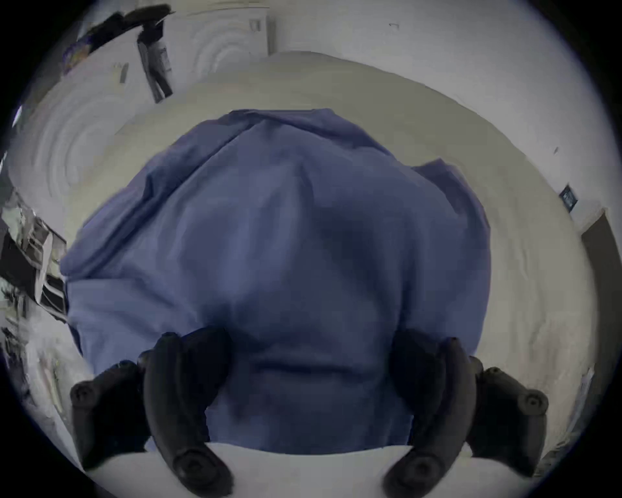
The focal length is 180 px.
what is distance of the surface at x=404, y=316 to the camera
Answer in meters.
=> 0.095 m from the camera.
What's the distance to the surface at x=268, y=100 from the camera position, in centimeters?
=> I'd say 20.0 cm.
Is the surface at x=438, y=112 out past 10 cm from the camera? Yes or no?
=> yes
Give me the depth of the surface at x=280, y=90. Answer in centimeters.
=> 22.1 cm.
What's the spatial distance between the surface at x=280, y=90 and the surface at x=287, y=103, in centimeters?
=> About 7.2 cm.
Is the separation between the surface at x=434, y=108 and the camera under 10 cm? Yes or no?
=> no
